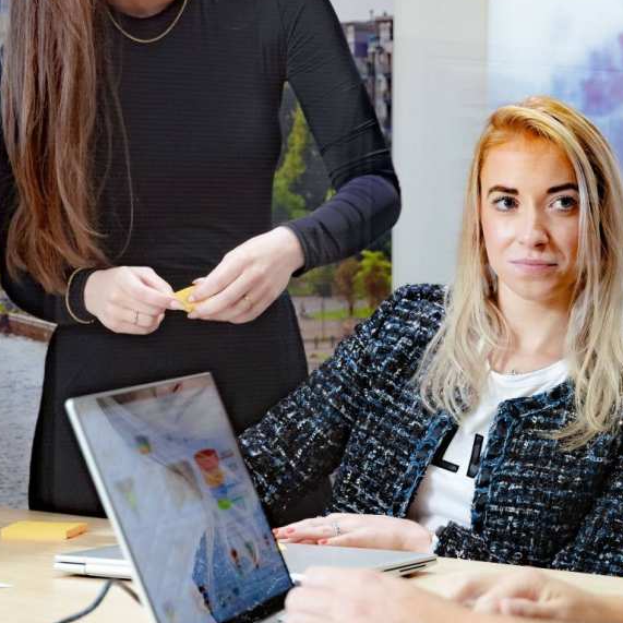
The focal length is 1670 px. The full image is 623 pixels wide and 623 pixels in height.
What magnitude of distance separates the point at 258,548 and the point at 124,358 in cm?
105

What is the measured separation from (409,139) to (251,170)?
0.43 meters

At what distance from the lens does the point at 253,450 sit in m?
2.40

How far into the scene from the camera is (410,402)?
2270 millimetres

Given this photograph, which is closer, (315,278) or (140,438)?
(140,438)

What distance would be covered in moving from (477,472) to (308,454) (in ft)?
1.08

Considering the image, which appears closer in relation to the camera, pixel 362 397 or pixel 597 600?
pixel 597 600

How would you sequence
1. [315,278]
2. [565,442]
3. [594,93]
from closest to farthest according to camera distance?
[594,93] → [565,442] → [315,278]

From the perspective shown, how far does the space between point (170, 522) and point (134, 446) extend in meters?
0.07

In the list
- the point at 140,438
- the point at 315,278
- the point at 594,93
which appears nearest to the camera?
the point at 140,438

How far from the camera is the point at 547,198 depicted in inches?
75.2

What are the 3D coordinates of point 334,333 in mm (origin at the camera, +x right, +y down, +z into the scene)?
(34, 32, 2462)

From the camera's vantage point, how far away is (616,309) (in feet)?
6.01

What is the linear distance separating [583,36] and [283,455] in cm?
88

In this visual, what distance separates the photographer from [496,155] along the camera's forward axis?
6.24ft

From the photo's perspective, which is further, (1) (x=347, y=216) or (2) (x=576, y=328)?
(1) (x=347, y=216)

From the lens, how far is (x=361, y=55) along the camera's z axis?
241 centimetres

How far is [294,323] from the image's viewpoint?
2.52 m

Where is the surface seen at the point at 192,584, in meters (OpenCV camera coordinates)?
(-0.10, 0.23, 1.43)

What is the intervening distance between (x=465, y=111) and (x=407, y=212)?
263 millimetres

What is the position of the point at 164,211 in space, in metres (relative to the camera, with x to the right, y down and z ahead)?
(-0.23, -0.15, 2.56)

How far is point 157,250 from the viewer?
2.58m

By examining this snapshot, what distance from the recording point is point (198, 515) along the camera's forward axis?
1488 mm
